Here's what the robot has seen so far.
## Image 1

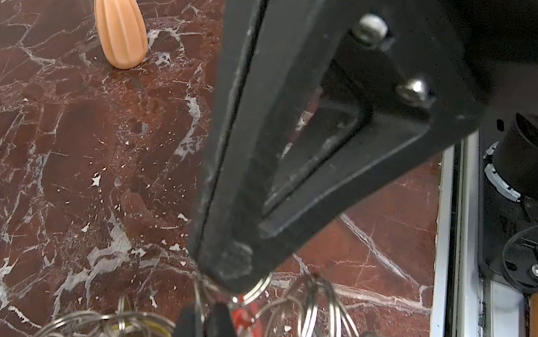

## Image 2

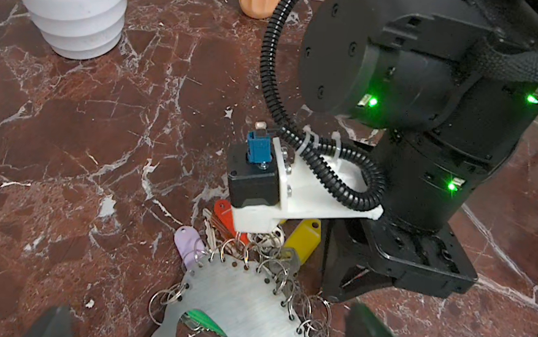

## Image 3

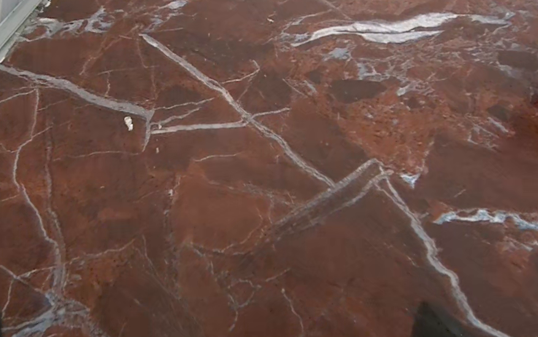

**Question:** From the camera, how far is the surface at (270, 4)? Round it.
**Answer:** around 26 cm

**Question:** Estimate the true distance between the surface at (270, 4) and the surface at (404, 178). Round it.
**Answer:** around 13 cm

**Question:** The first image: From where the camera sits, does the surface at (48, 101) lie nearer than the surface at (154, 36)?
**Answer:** yes

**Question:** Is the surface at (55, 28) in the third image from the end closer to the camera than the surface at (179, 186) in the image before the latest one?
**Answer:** no

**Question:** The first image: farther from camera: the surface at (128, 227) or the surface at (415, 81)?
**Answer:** the surface at (128, 227)

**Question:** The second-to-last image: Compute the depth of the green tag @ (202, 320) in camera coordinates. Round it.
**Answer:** around 33 cm

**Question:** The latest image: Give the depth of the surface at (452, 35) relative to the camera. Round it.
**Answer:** around 25 cm

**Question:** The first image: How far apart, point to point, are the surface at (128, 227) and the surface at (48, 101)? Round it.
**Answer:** around 21 cm

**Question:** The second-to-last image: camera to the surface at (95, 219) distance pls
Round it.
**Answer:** around 36 cm

